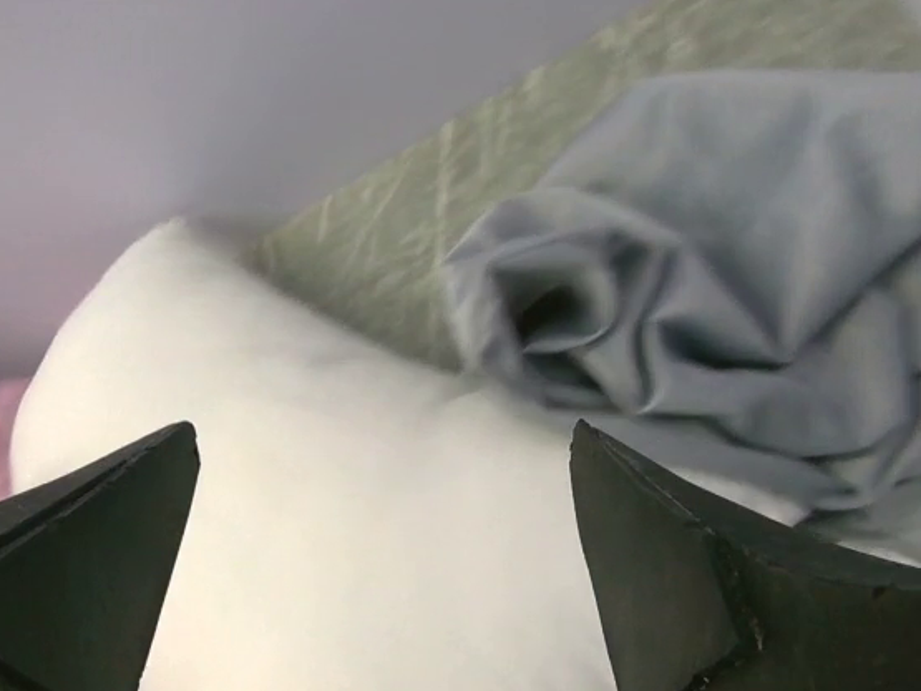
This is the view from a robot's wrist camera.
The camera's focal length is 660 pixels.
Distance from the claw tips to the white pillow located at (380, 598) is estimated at 7.5 inches.
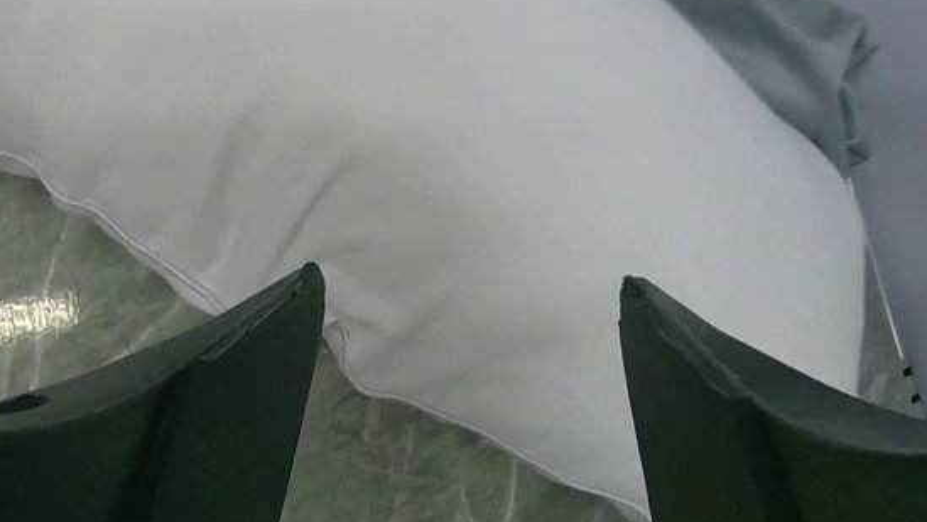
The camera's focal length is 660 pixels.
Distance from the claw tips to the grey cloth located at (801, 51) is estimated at 15.9 inches.
